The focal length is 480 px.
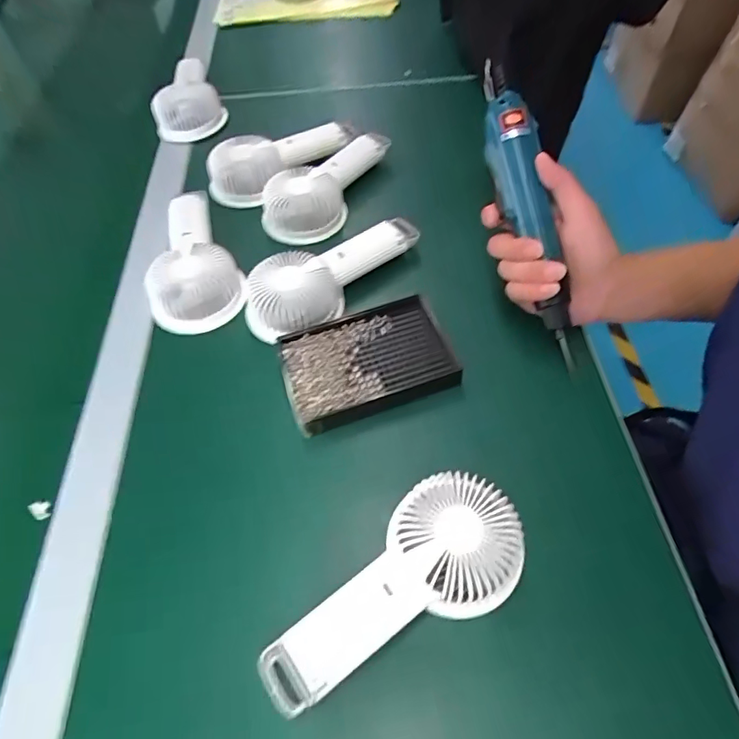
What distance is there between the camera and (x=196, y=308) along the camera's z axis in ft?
1.460

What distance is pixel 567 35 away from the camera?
58.8 centimetres

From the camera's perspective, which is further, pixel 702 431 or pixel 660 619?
pixel 660 619

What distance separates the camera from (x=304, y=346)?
0.415m

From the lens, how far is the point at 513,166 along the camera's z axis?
0.402m

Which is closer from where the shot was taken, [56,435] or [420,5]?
[420,5]

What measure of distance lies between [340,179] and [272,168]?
0.097 metres

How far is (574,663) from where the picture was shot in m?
0.367

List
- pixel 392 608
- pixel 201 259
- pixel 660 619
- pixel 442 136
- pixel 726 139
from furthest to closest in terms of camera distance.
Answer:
pixel 726 139
pixel 442 136
pixel 201 259
pixel 660 619
pixel 392 608

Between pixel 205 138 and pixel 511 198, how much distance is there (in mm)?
409

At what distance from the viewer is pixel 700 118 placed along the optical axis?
4.703ft

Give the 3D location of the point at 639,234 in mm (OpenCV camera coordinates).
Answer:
(1266, -631, 2261)

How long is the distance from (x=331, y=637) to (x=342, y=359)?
21.0 cm

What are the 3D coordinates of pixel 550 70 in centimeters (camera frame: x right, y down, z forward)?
(22.7, -37.4, 60.5)

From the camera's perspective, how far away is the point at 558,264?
380 millimetres

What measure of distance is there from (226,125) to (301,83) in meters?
0.541

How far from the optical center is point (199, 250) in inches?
17.74

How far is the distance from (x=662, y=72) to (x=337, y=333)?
1899mm

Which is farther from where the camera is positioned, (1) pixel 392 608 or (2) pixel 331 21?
(2) pixel 331 21

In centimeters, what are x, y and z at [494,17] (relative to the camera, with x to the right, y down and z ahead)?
(15.7, -44.1, 60.4)

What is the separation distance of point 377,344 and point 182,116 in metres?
0.439

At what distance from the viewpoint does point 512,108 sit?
0.398 metres

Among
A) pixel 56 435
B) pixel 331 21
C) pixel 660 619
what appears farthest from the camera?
pixel 56 435
